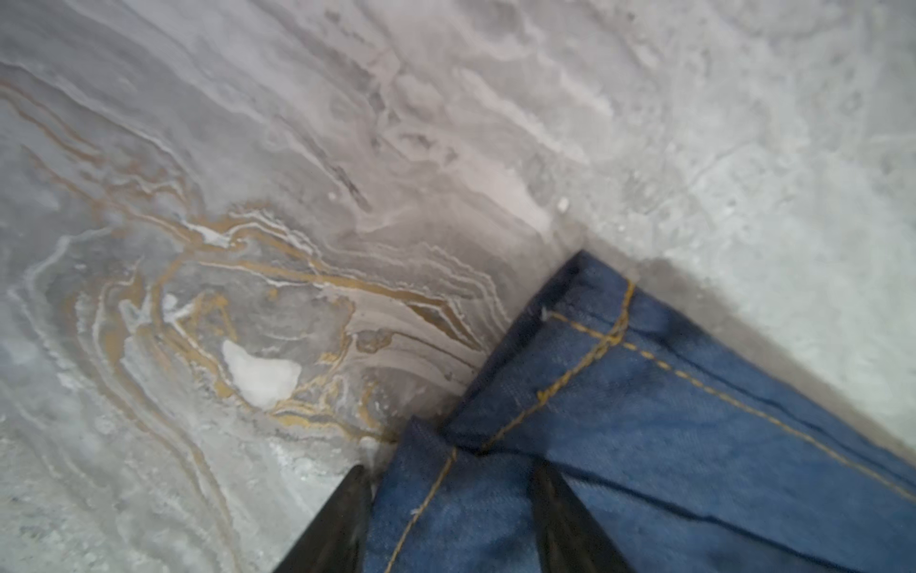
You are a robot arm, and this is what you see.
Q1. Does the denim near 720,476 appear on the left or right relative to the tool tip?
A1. Right

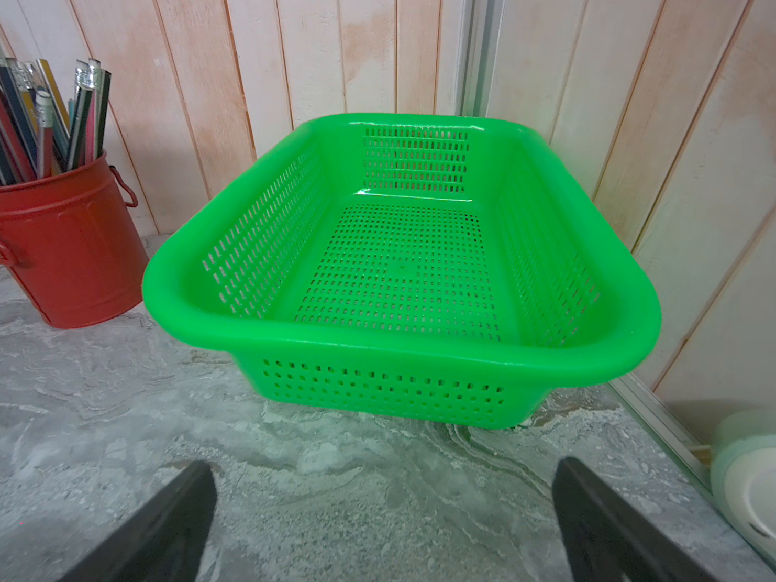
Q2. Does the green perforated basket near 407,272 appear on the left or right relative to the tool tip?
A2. Right

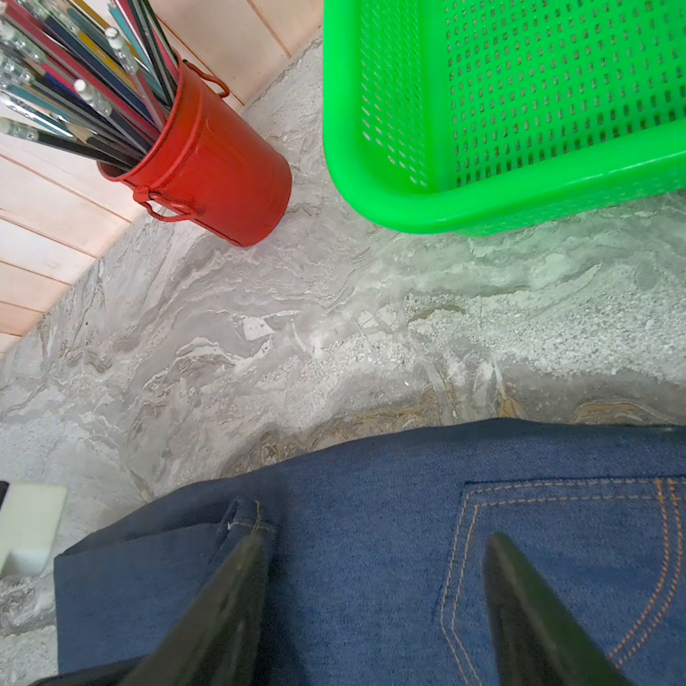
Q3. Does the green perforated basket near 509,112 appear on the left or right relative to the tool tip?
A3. Right

